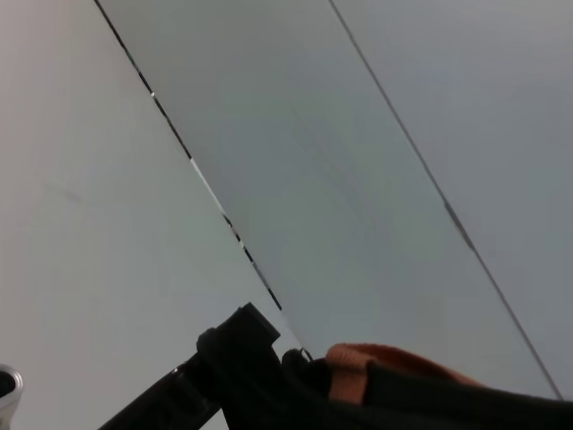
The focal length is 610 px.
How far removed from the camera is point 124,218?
823 mm

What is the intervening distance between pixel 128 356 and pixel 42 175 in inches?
10.12

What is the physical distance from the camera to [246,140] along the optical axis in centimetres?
74.8

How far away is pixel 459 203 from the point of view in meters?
0.542

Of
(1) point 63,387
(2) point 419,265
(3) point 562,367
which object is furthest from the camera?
(1) point 63,387

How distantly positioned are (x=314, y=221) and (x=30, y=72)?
42.2cm

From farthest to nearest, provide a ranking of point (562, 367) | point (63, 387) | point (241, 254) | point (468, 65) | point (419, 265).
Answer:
1. point (241, 254)
2. point (63, 387)
3. point (419, 265)
4. point (562, 367)
5. point (468, 65)

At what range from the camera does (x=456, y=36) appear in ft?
1.524

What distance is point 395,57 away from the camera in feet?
1.700

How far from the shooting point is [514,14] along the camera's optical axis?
0.423 meters

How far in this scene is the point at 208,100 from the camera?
2.524 feet

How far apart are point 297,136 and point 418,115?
174mm

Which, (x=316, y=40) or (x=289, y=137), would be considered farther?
(x=289, y=137)

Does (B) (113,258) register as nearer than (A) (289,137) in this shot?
No

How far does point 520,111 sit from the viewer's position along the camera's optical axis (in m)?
0.454

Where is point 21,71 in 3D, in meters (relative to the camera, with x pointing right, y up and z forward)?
(-0.342, 0.185, 0.803)

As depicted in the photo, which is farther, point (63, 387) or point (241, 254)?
point (241, 254)

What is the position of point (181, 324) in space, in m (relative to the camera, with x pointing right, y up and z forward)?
(-0.142, -0.147, 0.831)

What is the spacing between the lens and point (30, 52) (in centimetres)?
81.2

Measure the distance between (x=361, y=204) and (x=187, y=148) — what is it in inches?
12.73

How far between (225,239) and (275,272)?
8.7 centimetres

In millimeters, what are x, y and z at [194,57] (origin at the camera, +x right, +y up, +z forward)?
(-112, 191, 747)

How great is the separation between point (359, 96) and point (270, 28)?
0.124 m
